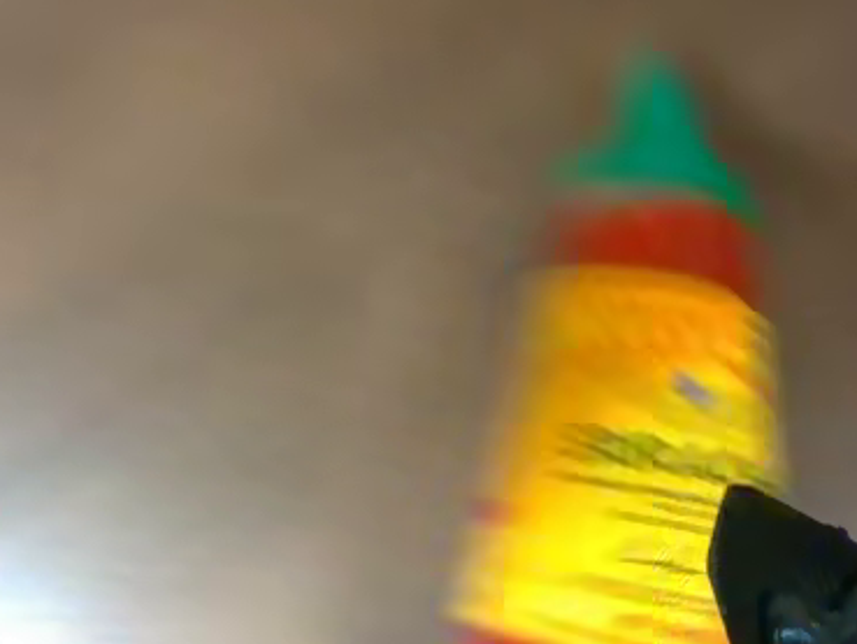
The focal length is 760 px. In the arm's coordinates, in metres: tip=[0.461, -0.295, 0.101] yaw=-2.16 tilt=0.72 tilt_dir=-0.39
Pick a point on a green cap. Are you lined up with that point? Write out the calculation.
Green cap: pixel (651, 154)
Going straight down, the gripper lands at: (419, 485)
Offset right in the image ~ 0.065 m
Offset up in the image ~ 0.085 m
Image right, in the arm's axes = (cos(yaw), sin(yaw)) = (cos(-2.16), sin(-2.16)) = (-0.556, -0.831)
Image up, in the arm's axes = (-sin(yaw), cos(yaw)) = (0.831, -0.556)
Move = offset right * image right + offset up * image up = 0.065 * (-0.556, -0.831) + 0.085 * (0.831, -0.556) = (0.034, -0.101) m
New position = tip + move = (0.461, -0.295) + (0.034, -0.101) = (0.495, -0.396) m
Distance to move = sqrt(0.034**2 + (-0.101)**2) = 0.107 m
Lined up (within 0.02 m)? 0.107 >= 0.02, so no
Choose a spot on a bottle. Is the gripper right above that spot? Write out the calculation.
Bottle: pixel (642, 428)
Going straight down, the gripper lands at: (419, 485)
Offset right in the image ~ 0.050 m
Offset up in the image ~ 0.014 m
Image right, in the arm's axes = (cos(yaw), sin(yaw)) = (cos(-2.16), sin(-2.16)) = (-0.556, -0.831)
Image up, in the arm's axes = (-sin(yaw), cos(yaw)) = (0.831, -0.556)
Move = offset right * image right + offset up * image up = 0.050 * (-0.556, -0.831) + 0.014 * (0.831, -0.556) = (-0.016, -0.049) m
New position = tip + move = (0.461, -0.295) + (-0.016, -0.049) = (0.445, -0.344) m
Distance to move = sqrt((-0.016)**2 + (-0.049)**2) = 0.052 m
Lined up (within 0.02 m)? 0.052 >= 0.02, so no
